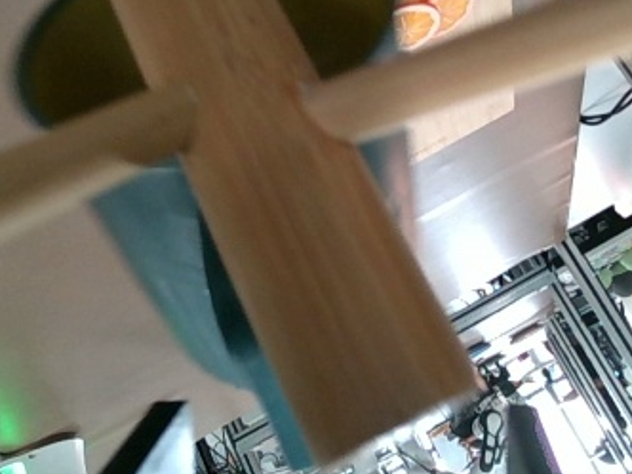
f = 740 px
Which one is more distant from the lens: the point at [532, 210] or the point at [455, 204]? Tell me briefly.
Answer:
Looks like the point at [532, 210].
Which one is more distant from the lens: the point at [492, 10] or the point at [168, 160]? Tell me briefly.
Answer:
Looks like the point at [492, 10].
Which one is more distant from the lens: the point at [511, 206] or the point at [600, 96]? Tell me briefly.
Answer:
Looks like the point at [511, 206].
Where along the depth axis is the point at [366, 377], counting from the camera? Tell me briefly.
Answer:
It's 93 mm away.
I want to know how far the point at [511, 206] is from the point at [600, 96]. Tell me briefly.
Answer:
They're about 336 mm apart.
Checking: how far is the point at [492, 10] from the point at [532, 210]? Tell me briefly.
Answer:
I get 827 mm.
